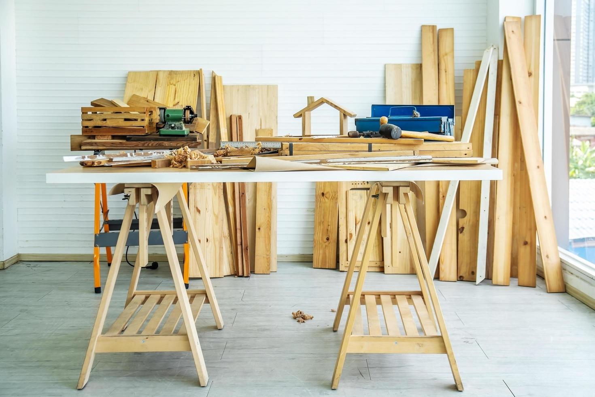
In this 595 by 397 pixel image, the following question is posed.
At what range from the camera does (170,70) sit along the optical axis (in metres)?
4.80

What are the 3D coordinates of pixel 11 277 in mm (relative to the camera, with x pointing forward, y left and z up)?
(4480, 2455, -680)

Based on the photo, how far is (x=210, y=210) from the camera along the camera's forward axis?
4.57 meters

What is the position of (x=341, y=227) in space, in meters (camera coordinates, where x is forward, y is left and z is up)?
(4.71, -0.40, -0.26)

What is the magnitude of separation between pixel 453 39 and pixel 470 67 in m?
0.33

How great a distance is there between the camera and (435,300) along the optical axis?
2582mm

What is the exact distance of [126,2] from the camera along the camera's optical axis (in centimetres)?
477

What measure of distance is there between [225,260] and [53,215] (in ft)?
5.86

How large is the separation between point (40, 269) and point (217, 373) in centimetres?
277

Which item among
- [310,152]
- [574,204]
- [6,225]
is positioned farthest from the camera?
[6,225]

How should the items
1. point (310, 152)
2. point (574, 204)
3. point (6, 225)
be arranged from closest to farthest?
point (310, 152) → point (574, 204) → point (6, 225)

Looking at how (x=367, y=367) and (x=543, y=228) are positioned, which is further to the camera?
(x=543, y=228)

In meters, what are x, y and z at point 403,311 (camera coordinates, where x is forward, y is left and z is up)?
(3.02, -0.62, -0.65)

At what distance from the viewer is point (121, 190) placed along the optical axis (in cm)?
273

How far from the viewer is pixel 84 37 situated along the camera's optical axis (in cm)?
480

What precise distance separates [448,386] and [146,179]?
1785 mm

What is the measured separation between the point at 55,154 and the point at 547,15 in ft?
14.9

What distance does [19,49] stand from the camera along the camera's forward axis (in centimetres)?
480

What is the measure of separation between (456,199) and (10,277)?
3.92 meters

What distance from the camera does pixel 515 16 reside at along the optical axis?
14.5 feet

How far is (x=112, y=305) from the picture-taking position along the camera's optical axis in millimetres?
3812

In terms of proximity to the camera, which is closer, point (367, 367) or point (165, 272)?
point (367, 367)

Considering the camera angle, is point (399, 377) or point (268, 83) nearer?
point (399, 377)
